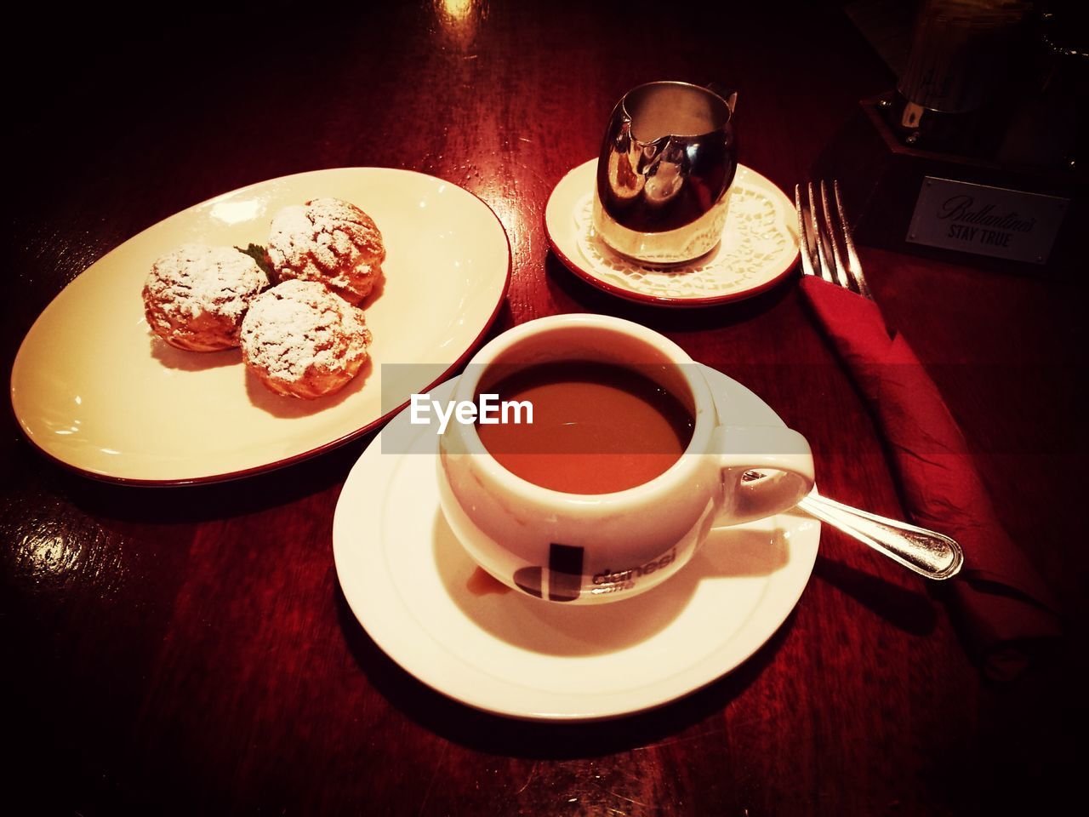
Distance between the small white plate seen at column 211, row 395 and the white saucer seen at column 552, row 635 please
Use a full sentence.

The vector from the small white plate seen at column 211, row 395 to the white saucer seen at column 552, row 635 has a length of 200 millimetres.

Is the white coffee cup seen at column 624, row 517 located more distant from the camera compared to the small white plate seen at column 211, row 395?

No

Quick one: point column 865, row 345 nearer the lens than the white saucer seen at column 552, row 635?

No

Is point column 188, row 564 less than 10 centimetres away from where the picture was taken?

No

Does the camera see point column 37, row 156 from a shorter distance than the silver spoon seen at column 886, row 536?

No

